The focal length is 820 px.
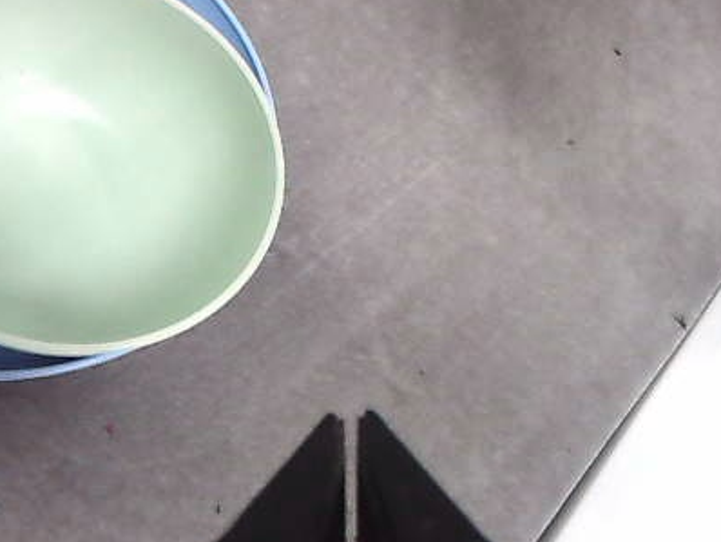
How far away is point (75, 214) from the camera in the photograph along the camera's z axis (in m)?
0.28

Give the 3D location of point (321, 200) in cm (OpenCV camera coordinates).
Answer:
(-1.7, -3.1, 35.4)

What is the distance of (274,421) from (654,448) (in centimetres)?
18.0

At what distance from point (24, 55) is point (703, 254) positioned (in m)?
0.34

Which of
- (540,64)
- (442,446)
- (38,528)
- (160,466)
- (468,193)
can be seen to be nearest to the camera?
(38,528)

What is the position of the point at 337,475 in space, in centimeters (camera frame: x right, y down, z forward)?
(-0.3, 2.6, 10.4)

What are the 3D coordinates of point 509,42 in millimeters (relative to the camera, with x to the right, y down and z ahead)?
(79, -122, 435)

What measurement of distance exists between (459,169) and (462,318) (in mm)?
74

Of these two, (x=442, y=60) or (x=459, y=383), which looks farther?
(x=442, y=60)

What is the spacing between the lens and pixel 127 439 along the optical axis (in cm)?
28.9

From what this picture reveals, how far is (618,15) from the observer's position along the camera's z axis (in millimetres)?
480

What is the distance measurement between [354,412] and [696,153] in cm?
26.6

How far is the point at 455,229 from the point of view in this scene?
14.90 inches

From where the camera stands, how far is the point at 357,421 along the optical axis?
1.073ft

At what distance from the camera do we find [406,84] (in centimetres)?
39.5

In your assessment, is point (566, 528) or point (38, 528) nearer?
point (38, 528)

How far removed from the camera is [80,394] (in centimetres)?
28.8

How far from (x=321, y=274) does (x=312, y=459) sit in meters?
0.24

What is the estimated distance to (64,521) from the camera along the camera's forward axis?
0.27 metres

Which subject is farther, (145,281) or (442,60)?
(442,60)

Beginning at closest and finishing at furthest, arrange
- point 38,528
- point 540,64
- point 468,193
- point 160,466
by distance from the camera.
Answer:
1. point 38,528
2. point 160,466
3. point 468,193
4. point 540,64

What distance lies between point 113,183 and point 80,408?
3.10 inches

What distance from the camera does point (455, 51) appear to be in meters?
0.42
